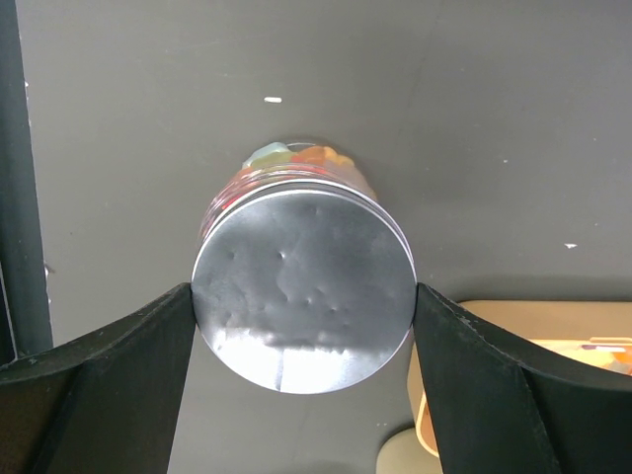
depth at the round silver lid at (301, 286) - 136 mm
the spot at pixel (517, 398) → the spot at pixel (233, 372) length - 227 mm
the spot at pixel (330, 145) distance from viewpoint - 196 mm
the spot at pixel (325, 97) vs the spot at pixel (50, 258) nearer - the spot at pixel (325, 97)
